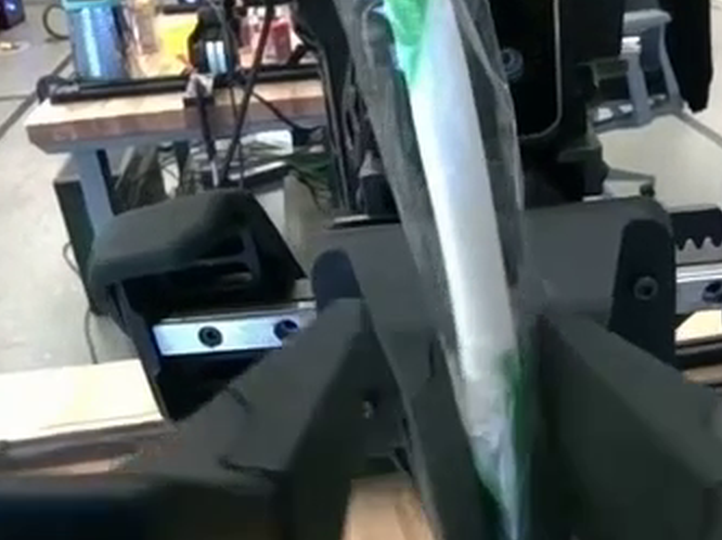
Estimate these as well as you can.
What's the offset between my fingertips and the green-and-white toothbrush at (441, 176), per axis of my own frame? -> left: 0.3 cm; up: 2.9 cm; back: 0.5 cm
